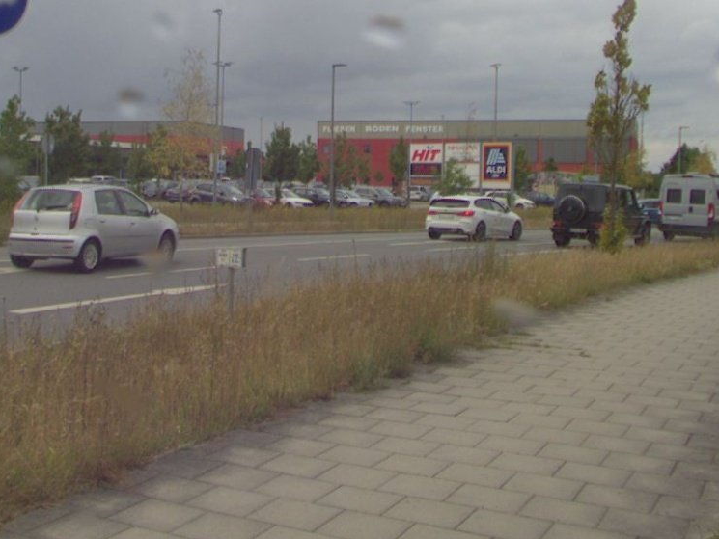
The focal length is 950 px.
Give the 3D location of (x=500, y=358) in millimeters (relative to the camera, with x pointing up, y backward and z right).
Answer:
(-760, -9058, 1250)

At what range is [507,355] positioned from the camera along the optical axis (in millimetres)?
9169

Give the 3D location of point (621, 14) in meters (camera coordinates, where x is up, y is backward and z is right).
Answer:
(5.25, -20.77, 5.49)

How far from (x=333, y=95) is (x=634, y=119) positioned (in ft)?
82.1

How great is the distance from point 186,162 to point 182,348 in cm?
3127

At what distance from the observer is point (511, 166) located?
60134mm

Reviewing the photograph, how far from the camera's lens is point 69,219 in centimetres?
1525

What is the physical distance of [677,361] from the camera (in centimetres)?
912

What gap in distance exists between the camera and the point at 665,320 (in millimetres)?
12291

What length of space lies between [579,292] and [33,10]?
33.2 feet

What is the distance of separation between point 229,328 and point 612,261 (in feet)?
37.8

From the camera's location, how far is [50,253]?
15130 millimetres

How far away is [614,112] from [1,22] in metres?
17.3

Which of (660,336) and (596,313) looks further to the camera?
(596,313)

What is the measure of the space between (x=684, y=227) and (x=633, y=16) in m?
18.2

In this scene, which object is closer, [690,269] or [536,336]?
[536,336]

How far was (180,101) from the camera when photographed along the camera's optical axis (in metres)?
38.2

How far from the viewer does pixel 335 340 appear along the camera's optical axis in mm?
8048

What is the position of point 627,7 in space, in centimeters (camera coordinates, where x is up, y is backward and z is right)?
(540, -2079, 563)

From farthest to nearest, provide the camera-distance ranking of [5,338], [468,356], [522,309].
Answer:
[522,309] > [468,356] > [5,338]

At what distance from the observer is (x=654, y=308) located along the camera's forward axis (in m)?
13.7

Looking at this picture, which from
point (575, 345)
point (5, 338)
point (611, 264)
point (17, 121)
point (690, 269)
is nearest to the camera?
point (5, 338)

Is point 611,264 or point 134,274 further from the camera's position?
point 611,264
